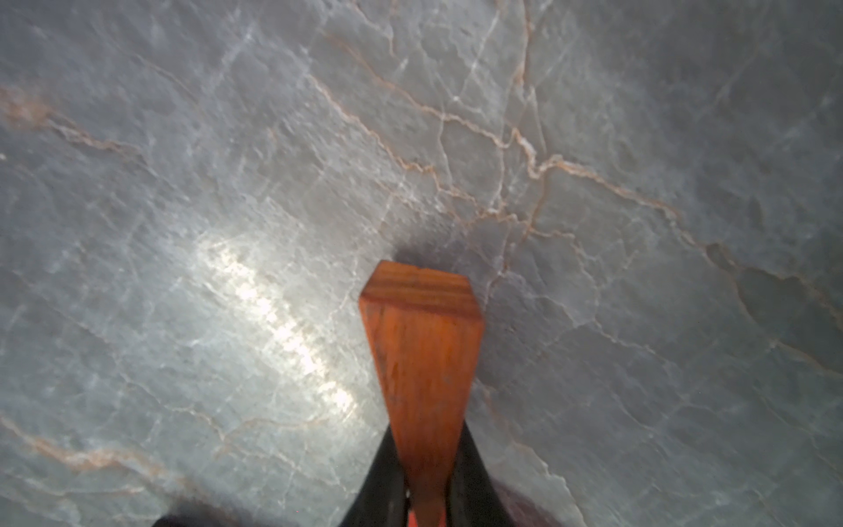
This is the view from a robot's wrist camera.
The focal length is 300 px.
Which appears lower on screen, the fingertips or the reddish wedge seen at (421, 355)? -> The fingertips
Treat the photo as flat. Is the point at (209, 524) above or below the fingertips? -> Below
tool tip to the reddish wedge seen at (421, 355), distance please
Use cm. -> Around 4.7 centimeters
